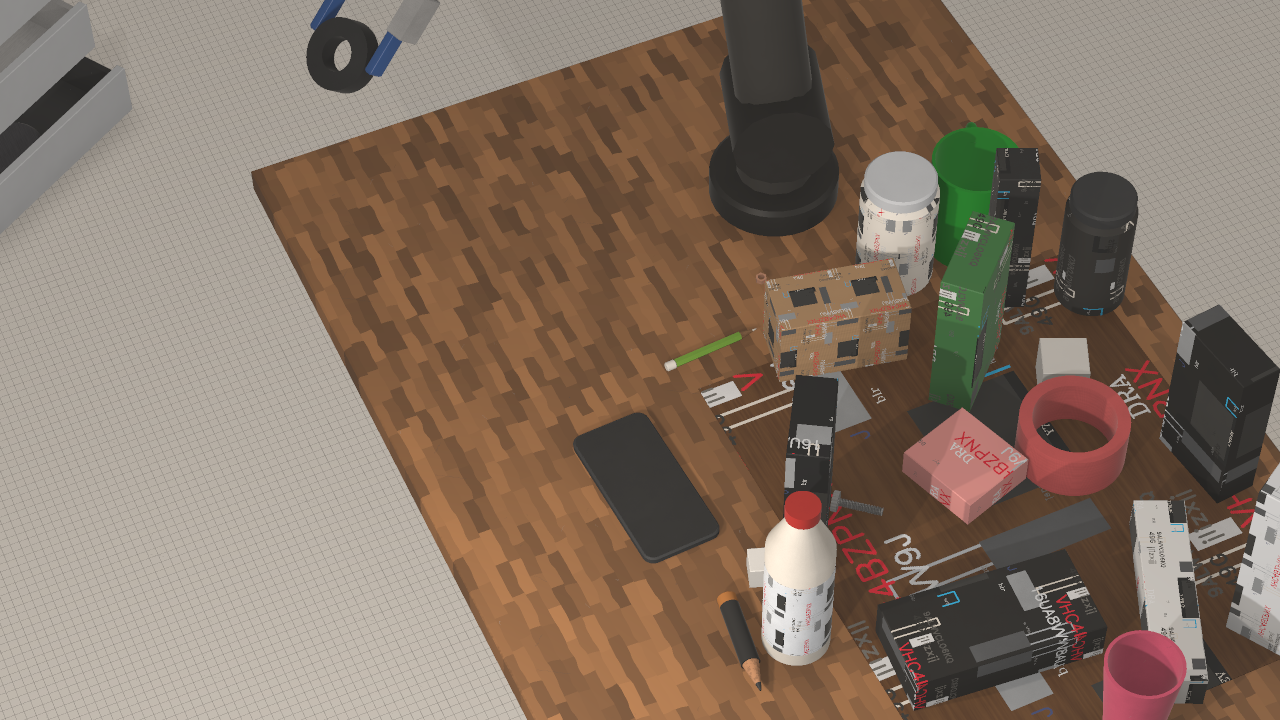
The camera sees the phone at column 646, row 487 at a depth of 2.73 meters.
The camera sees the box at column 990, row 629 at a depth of 2.59 meters.
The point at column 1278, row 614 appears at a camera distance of 2.58 meters.
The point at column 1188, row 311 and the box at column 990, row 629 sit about 1.21 meters from each other.
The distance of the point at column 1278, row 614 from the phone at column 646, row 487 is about 0.56 meters.
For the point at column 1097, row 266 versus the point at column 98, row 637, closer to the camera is the point at column 1097, row 266.
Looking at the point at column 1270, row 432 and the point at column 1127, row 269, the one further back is the point at column 1270, row 432.
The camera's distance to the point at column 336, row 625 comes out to 3.43 meters.
